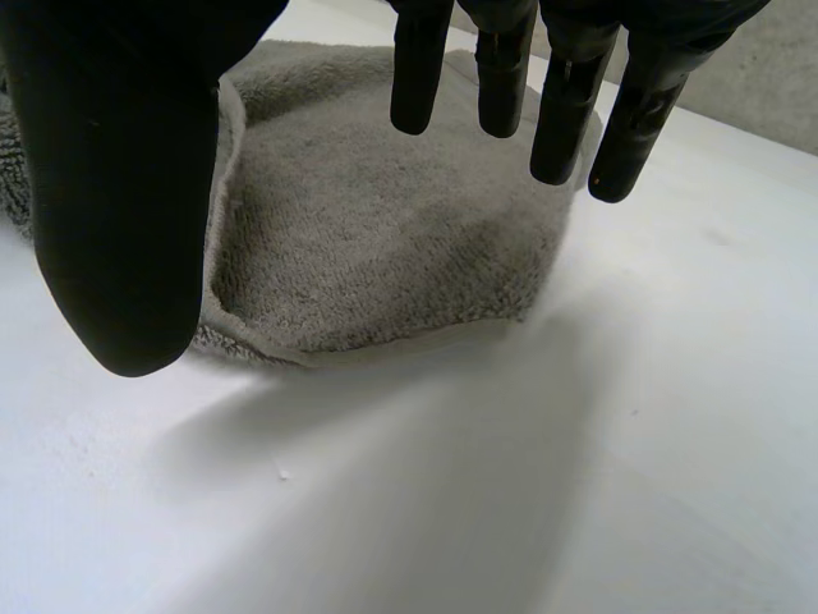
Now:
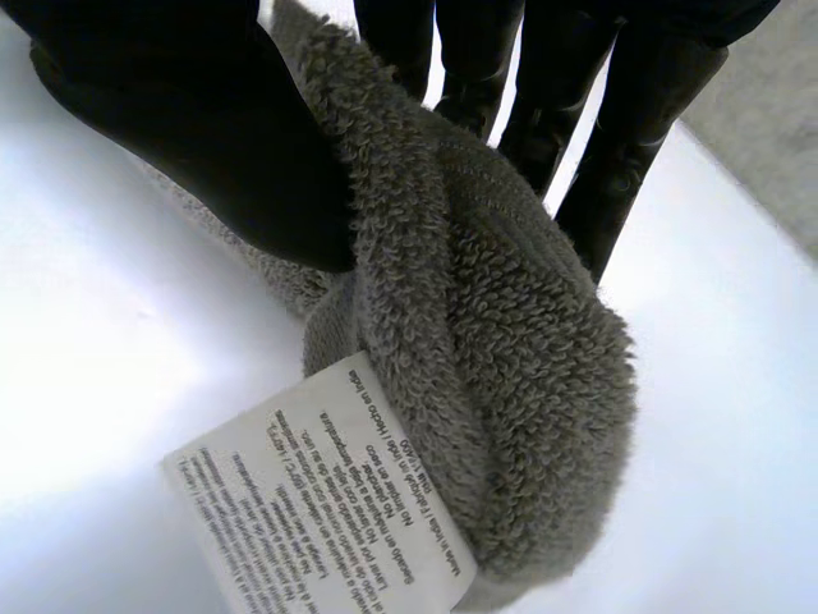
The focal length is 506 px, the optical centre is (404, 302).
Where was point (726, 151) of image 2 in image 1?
[779, 128]
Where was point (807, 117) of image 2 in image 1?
out of view
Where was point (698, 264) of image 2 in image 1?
out of view
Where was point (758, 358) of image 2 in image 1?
out of view
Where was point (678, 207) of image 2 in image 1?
[773, 189]
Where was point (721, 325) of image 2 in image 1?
out of view
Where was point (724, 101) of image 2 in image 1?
[753, 82]
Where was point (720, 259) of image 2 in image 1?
out of view
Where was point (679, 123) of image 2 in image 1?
[712, 120]
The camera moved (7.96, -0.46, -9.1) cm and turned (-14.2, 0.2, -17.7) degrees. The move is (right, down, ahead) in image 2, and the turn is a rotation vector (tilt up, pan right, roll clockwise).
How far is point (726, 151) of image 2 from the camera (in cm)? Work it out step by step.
In image 1: (779, 128)
Lens distortion: small
With the camera's turn undone = (779, 128) rotated by (14.2, -0.2, 17.7) degrees = (870, 116)
Disparity in x = 870 - 726 = 144 px
Pixels from centre = 870 - 404 = 466 px
Depth = (focal length × move right - pixels from centre × move ahead) / disparity = (506 × 7.96 - 466 × (-9.1)) / 144 = (4027.76 - (-4240.6)) / 144 = 8268.36 / 144 = 57.4 cm
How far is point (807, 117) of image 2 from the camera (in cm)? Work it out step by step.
In image 1: out of view, so can't triangulate
Depth by eye ≈ 50.8 cm
